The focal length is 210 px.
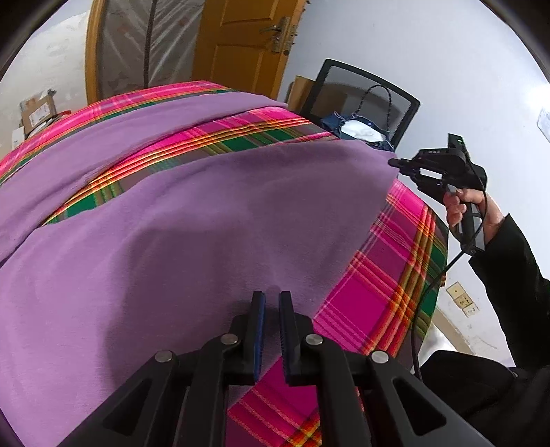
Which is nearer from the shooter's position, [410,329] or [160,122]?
[410,329]

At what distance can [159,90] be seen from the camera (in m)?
0.42

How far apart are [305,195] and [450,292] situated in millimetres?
1162

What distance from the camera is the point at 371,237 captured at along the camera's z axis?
0.641ft

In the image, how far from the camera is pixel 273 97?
2.711 ft

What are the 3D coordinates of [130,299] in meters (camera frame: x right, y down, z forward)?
(-0.088, 0.044, 0.101)

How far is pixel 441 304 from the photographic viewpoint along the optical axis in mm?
851

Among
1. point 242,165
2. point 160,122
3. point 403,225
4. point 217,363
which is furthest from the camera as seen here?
point 160,122

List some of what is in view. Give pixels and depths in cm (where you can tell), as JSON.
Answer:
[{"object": "pink plaid cloth", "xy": [376, 293], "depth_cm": 15.3}, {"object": "purple garment", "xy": [178, 248], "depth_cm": 13.3}, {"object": "orange wooden door", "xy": [241, 47]}, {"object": "black sleeve", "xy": [511, 262]}]

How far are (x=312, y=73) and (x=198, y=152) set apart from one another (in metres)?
0.99

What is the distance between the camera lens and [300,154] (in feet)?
0.82

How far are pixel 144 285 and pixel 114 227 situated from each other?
5.7 cm

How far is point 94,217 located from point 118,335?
0.10 meters

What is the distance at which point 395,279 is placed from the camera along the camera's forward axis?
168mm

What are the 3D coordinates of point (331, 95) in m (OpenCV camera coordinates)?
(0.237, -0.547, 0.766)

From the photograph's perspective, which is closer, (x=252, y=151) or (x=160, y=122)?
(x=252, y=151)

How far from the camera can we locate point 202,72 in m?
1.20

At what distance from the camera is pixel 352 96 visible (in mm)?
723
